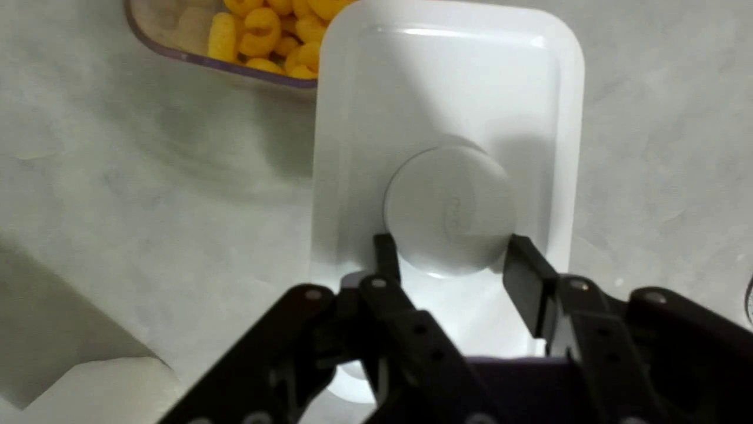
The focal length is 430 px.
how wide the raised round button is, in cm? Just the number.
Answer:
5.3
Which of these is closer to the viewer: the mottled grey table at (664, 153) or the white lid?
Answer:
white lid
